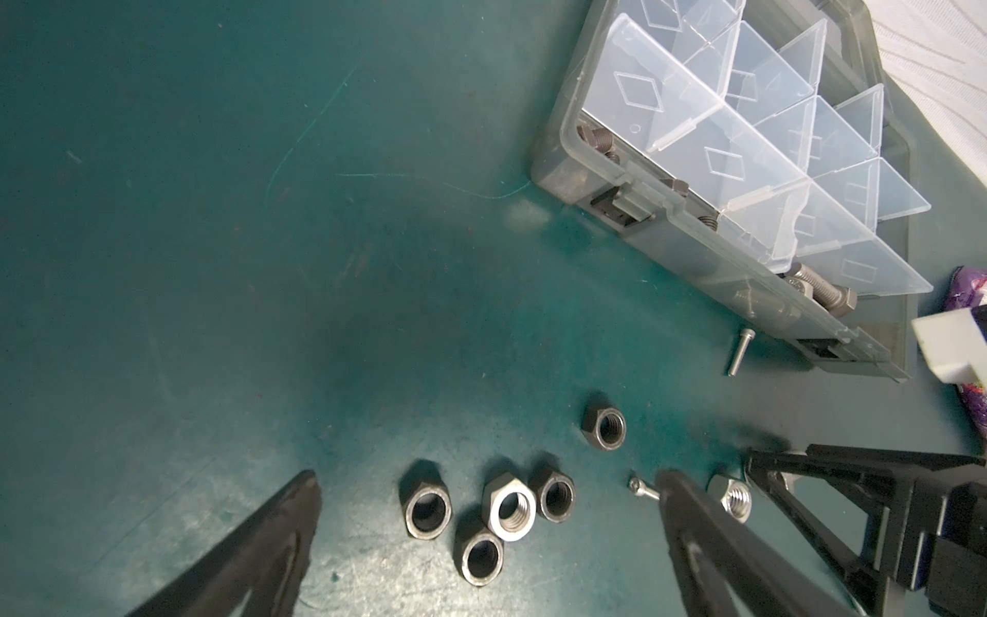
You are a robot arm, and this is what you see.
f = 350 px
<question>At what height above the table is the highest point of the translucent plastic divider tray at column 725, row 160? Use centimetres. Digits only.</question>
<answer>5.5</answer>
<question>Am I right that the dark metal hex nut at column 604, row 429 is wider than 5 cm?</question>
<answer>No</answer>
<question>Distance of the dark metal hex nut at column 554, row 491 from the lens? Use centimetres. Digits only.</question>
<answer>17.8</answer>
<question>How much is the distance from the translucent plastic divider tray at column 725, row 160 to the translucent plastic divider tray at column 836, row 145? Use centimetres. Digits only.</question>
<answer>10.3</answer>
